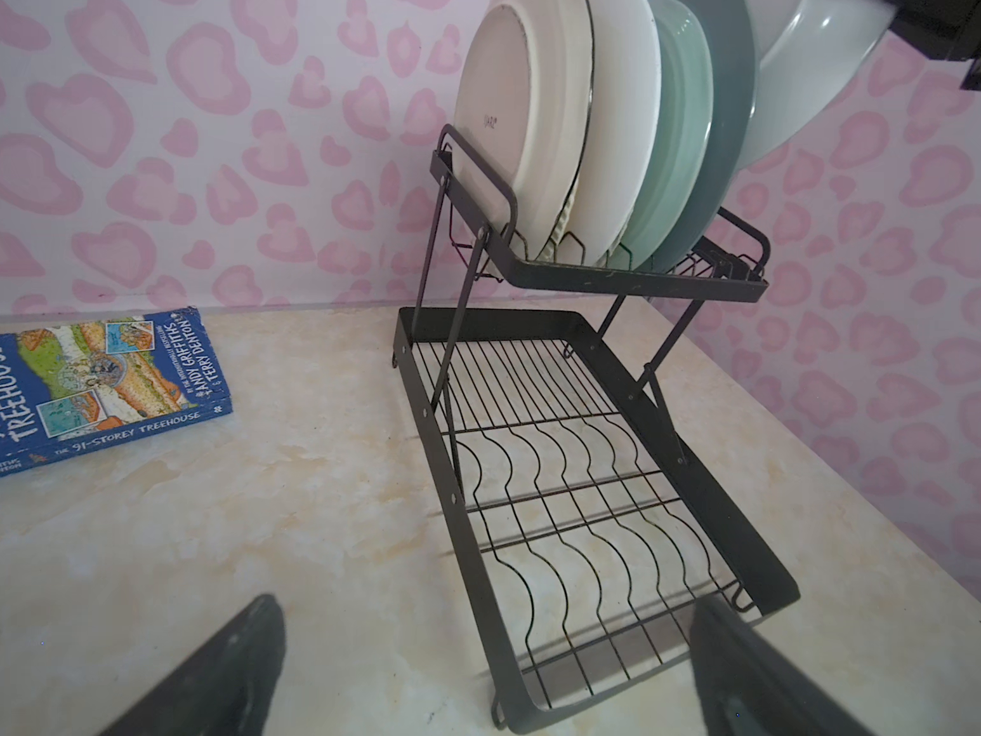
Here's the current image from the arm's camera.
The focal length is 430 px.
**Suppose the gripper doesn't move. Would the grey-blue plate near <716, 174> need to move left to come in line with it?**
yes

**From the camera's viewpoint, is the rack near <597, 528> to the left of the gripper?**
no

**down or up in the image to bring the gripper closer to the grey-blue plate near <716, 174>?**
up

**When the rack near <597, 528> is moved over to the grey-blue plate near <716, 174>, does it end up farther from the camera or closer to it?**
closer

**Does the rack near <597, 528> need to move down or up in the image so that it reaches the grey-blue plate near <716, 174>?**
up

